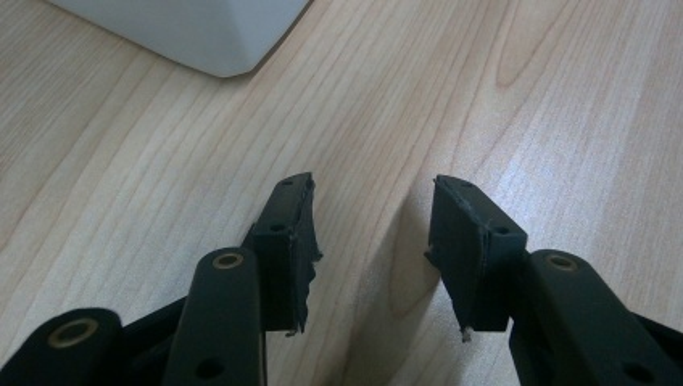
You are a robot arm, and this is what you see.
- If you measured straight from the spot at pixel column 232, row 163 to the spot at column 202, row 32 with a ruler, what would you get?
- Approximately 40 millimeters
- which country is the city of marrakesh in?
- marrakesh is in morocco.
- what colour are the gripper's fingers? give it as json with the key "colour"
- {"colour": "black"}
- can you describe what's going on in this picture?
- a gripper with two open jaws is pointing down at a light surface with a visible grain, and there's nothing between the jaws. part of a pale, smooth object with a rounded corner pokes in at the top left. there's a soft glare on the right side of the surface.
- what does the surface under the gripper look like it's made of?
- wood, or a wood-look laminate
